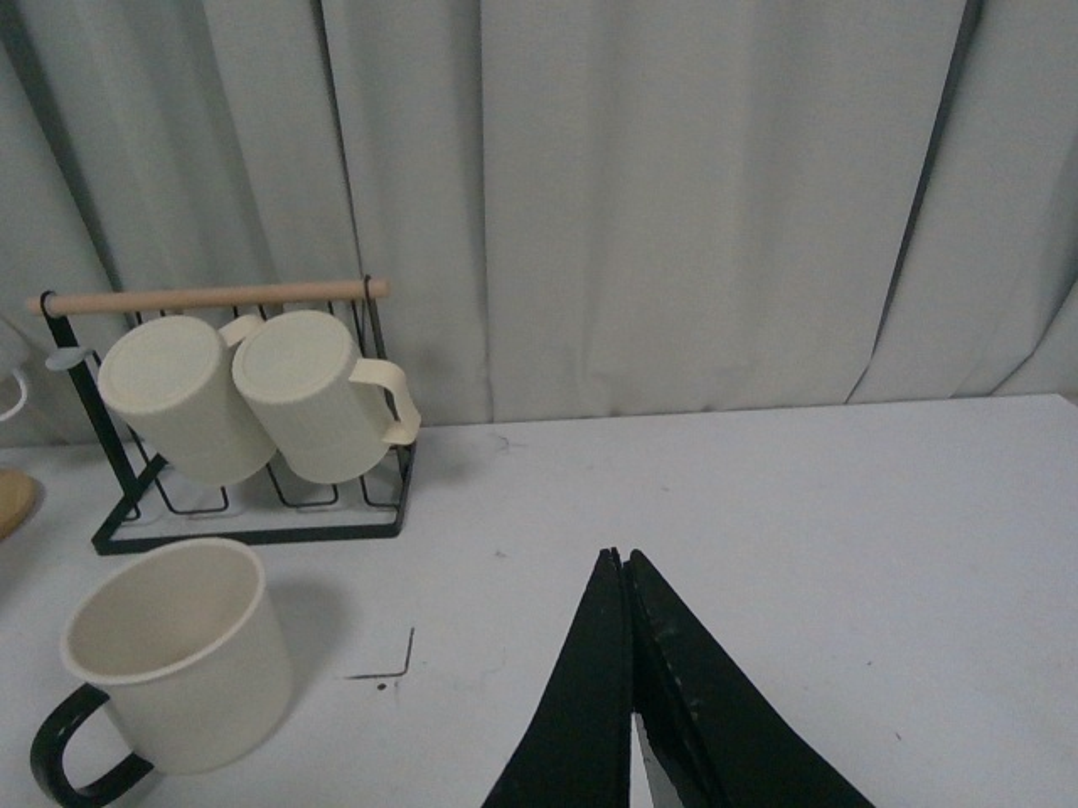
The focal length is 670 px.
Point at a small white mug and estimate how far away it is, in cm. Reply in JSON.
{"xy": [162, 379], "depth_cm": 39.9}
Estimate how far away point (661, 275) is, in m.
0.534
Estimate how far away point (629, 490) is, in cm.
54.2
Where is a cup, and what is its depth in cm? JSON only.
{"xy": [174, 643], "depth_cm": 38.7}
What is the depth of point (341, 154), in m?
0.458
